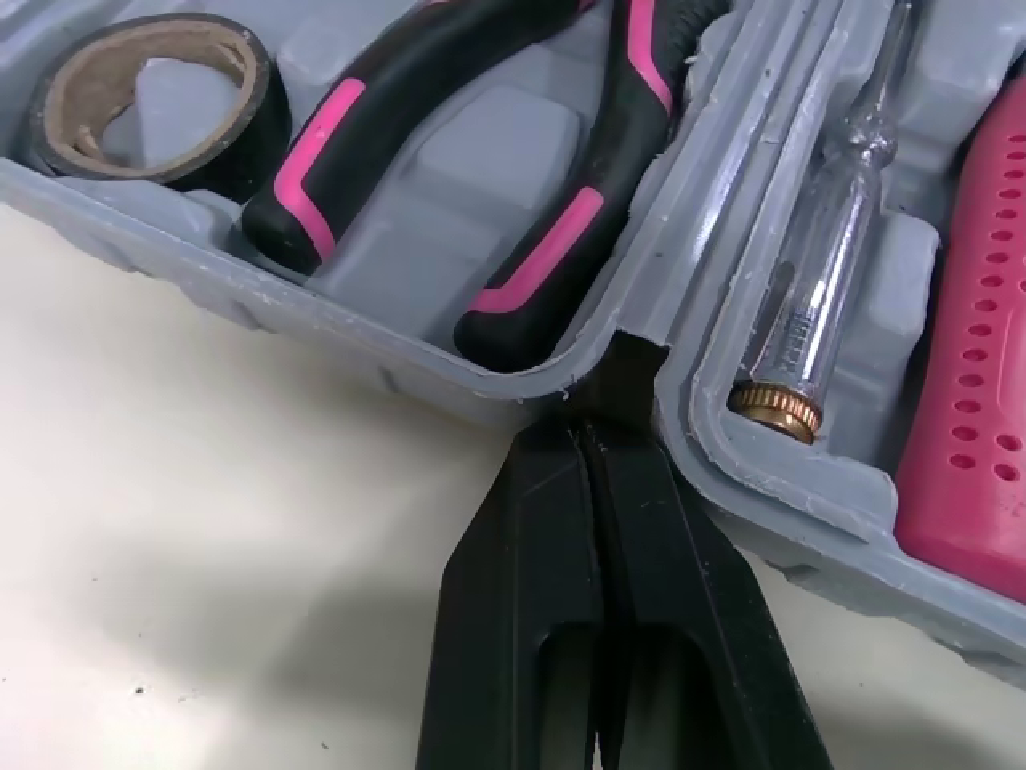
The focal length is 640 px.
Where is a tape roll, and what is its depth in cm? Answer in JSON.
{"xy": [154, 95], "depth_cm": 11.3}
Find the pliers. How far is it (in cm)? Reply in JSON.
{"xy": [552, 257], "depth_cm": 9.4}
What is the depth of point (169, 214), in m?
0.10
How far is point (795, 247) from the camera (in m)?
0.10
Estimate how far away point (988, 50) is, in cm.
12.0
